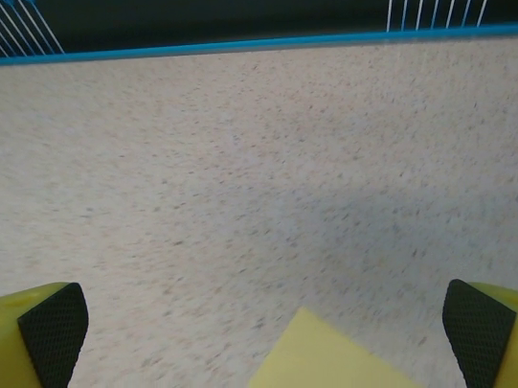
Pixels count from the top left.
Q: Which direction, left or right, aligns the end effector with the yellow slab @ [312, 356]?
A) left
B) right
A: B
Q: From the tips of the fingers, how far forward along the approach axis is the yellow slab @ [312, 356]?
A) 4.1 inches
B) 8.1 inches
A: A
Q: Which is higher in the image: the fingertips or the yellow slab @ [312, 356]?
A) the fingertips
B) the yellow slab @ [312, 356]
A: A
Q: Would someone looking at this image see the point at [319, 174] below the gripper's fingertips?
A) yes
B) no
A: B
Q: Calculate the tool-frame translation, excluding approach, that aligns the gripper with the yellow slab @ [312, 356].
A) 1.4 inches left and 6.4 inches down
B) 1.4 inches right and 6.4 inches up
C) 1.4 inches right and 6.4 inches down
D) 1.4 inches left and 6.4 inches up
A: C
